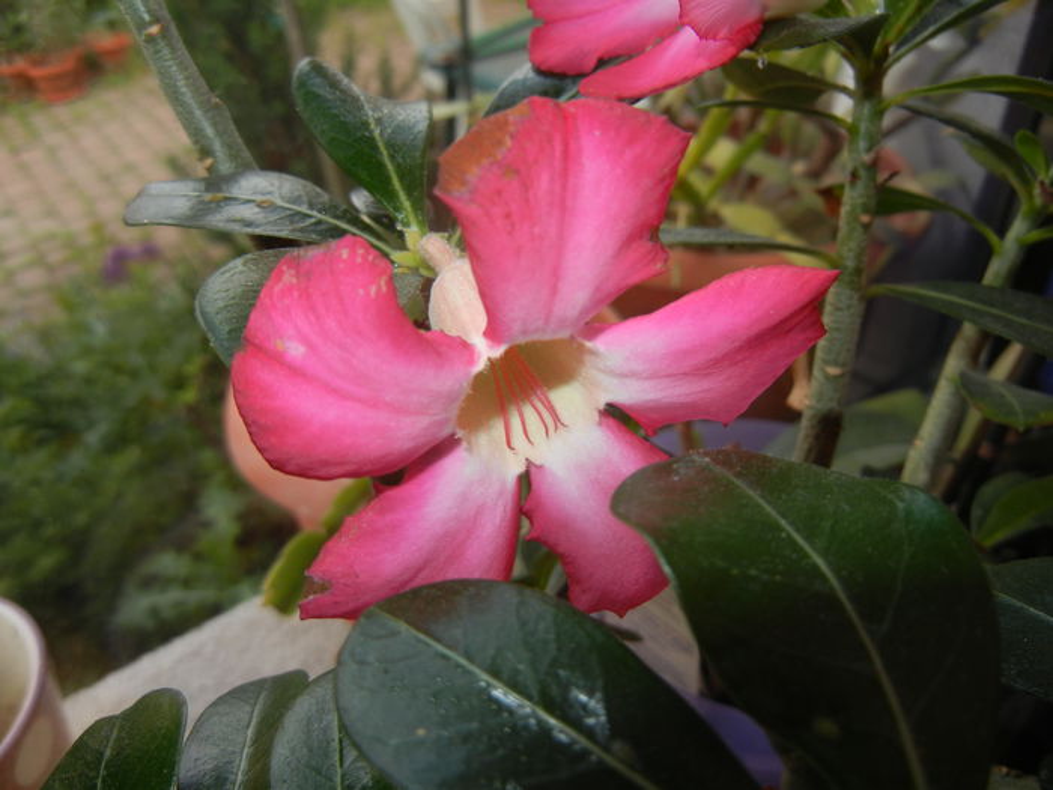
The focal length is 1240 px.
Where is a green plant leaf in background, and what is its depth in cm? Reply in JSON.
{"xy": [245, 206], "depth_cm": 16.4}
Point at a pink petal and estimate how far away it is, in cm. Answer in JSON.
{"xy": [561, 209], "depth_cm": 13.3}
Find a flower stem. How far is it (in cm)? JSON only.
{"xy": [849, 280], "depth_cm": 17.9}
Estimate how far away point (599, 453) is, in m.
0.152
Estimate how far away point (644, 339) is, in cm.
14.5
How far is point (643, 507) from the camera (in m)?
0.128
